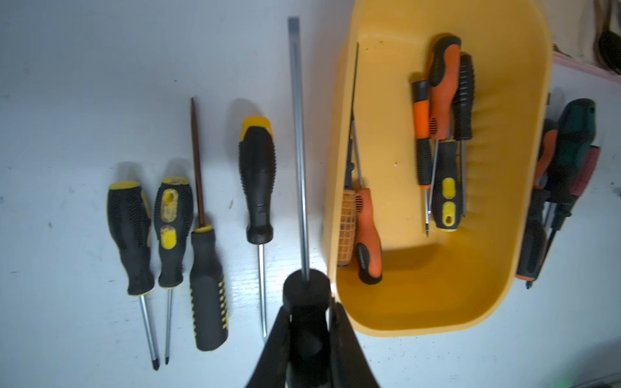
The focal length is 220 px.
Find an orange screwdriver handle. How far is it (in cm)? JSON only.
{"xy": [367, 244], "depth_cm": 19.5}
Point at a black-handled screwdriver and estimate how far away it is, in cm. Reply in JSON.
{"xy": [128, 204], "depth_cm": 15.3}
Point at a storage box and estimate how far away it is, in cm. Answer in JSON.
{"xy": [445, 285], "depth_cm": 20.5}
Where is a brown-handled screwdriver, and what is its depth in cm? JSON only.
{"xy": [208, 295], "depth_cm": 17.0}
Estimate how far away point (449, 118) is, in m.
0.203
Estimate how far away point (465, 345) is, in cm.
26.6
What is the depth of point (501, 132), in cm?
18.4
